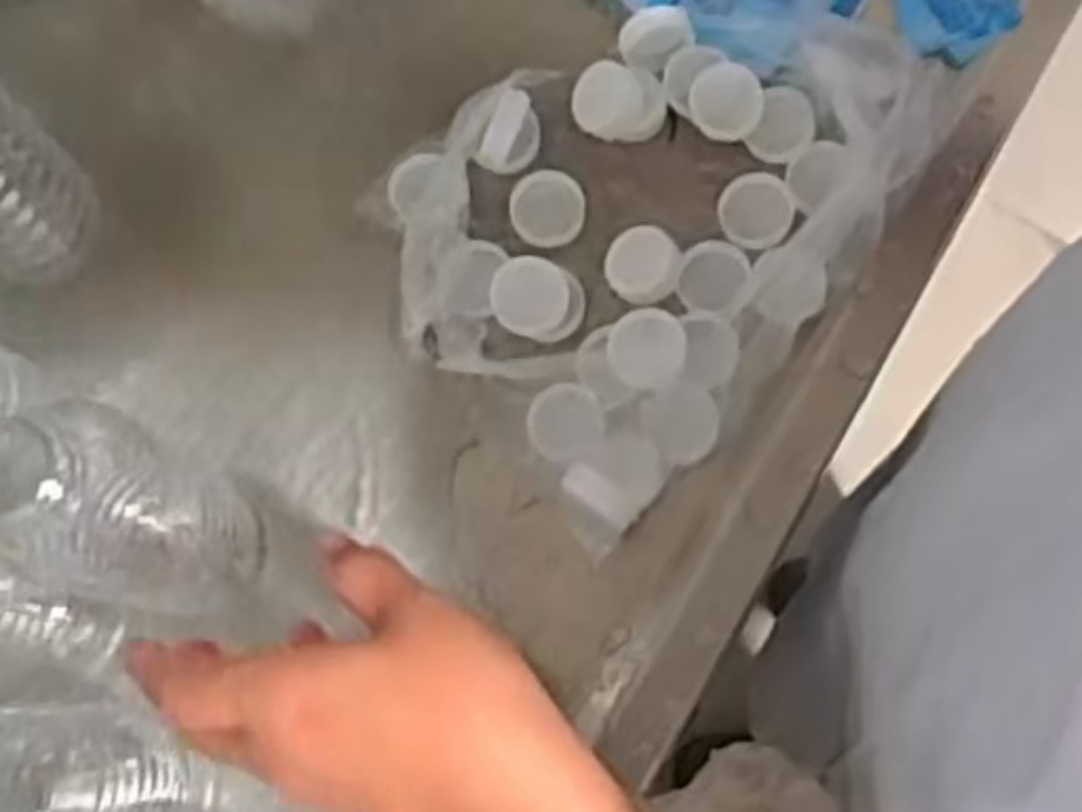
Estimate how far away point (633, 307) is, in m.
0.520
